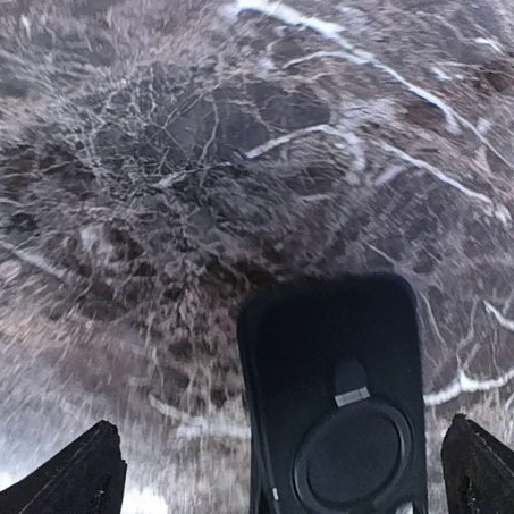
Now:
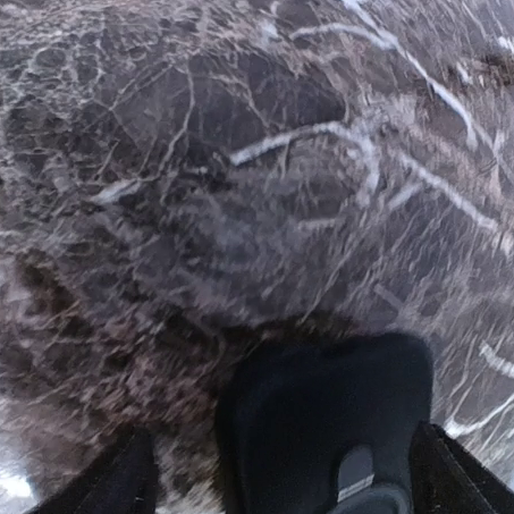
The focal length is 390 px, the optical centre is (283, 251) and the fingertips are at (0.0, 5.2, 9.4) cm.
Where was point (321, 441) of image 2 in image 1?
[322, 353]
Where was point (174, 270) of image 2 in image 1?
[211, 230]
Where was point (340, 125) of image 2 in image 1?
[328, 125]
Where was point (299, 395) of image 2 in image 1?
[301, 311]
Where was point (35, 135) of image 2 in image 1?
[115, 147]
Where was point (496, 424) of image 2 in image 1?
out of view
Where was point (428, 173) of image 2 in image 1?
[410, 156]
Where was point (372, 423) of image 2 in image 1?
[363, 343]
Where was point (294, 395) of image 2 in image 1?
[297, 310]
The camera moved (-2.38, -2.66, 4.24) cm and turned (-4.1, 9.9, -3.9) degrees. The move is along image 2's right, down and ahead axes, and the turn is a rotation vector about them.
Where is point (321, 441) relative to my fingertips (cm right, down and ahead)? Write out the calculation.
Match in image 1: (322, 353)
Lens distortion: too large to triangulate
Depth ≈ 9.9 cm
Right of the camera ≈ 1.1 cm
Down from the camera ≈ 5.3 cm
From the fingertips = (right, down, depth) − fingertips = (1.1, 5.3, 9.9) − (0.0, 5.2, 9.4) = (1.1, 0.1, 0.5) cm
Between the fingers? yes
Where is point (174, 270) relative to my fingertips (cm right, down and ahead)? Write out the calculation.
Match in image 1: (211, 230)
Lens distortion: small
Without the rotation = (211, 230) rotated by (4.1, -9.9, 3.9) degrees = (140, 193)
Shift in y = 193 − 270 = -77 px
Pixels from centre = 193 − 251 = -58 px
Depth = (focal length × move down − pixels from centre × move ahead) ÷ shift = (390 × (-2.66) − (-58) × 4.24) ÷ (-77) = (-1037.4 − (-245.92)) ÷ (-77) = -791.48 ÷ (-77) = 10.3 cm
Right of the camera = (x − centre x) × depth ÷ focal length = (174 − 283) × 10.3 ÷ 390 = -2.9 cm
Down from the camera = (y − centre y) × depth ÷ focal length = (270 − 251) × 10.3 ÷ 390 = 0.5 cm
From the fingertips = (right, down, depth) − fingertips = (-2.9, 0.5, 10.3) − (0.0, 5.2, 9.4) = (-2.9, -4.7, 0.9) cm
Between the fingers? no
